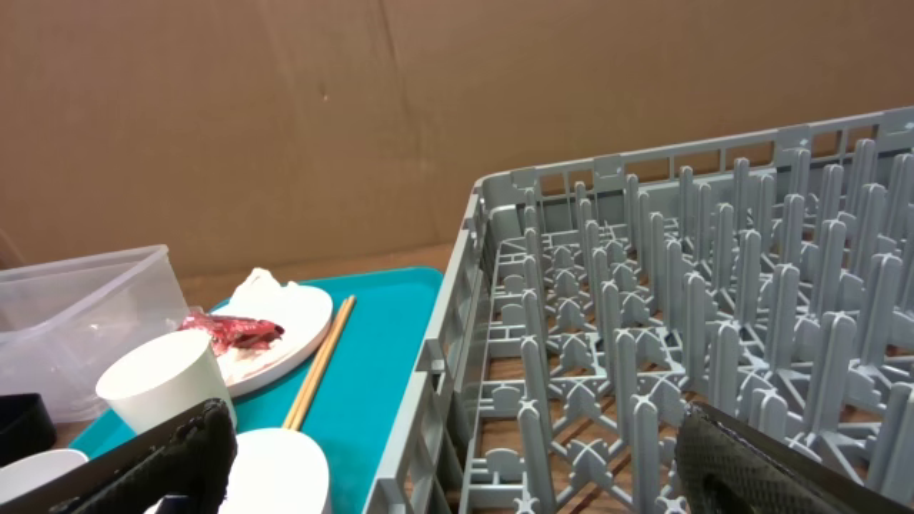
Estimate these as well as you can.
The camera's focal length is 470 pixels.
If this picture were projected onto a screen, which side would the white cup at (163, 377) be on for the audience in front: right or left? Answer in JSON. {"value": "left"}
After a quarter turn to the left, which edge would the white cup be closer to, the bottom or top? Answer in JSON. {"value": "bottom"}
